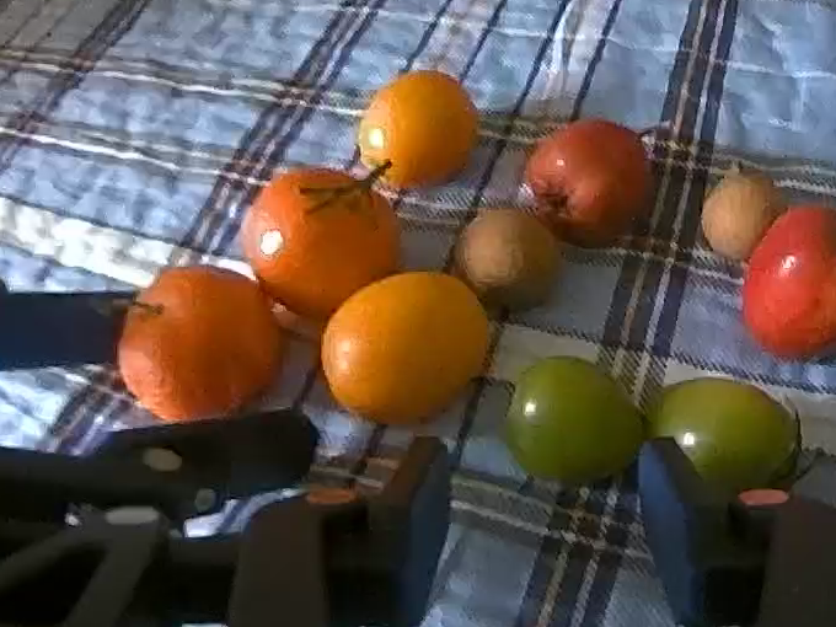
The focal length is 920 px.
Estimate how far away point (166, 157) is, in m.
0.276
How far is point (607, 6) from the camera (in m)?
0.313
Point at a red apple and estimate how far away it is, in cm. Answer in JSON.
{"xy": [816, 282], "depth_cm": 19.2}
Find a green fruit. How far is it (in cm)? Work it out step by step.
Pixel: (571, 421)
Endpoints: (562, 482), (590, 363)
Size in pixels = √((590 − 562)² + (482 − 363)²) = 122 px
Actual size ≈ 2.6 cm
Distance = focal length × actual size ÷ size in pixels = 920 × 2.6 ÷ 122 = 19.6 cm
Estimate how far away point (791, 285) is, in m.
0.195
